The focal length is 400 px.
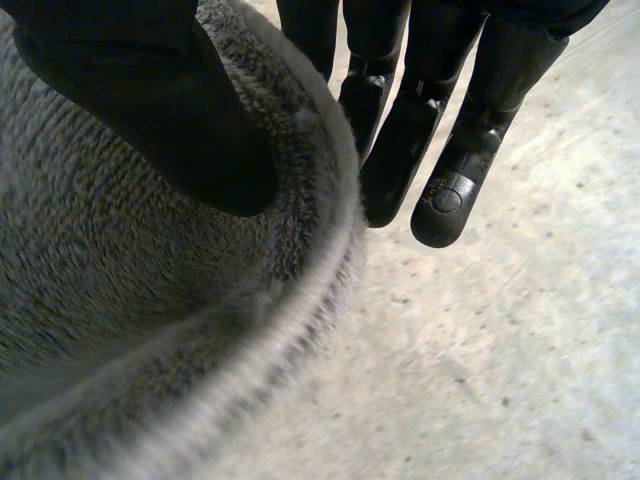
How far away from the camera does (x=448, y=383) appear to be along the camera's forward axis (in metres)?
0.524

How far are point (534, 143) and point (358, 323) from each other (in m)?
0.466

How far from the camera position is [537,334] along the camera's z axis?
0.557 meters

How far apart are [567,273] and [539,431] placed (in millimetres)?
238

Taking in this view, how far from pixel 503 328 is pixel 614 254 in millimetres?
236

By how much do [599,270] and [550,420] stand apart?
0.248 meters

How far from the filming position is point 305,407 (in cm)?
50.3

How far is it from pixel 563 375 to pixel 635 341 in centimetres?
12.8

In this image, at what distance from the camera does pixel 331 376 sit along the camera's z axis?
1.705 feet

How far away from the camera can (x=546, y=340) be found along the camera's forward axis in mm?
554

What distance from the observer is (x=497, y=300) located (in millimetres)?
576

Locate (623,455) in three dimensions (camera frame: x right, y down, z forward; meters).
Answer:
(0.390, 0.278, 0.497)

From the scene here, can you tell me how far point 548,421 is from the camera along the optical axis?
20.05 inches

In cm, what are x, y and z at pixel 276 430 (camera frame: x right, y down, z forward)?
(-5.0, 24.2, 49.0)

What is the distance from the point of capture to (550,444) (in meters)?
0.498

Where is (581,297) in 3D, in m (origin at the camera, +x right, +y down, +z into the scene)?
(0.396, 0.091, 0.584)

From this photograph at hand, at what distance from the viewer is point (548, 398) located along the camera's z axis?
1.710ft

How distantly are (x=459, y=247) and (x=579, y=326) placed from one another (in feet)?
0.658
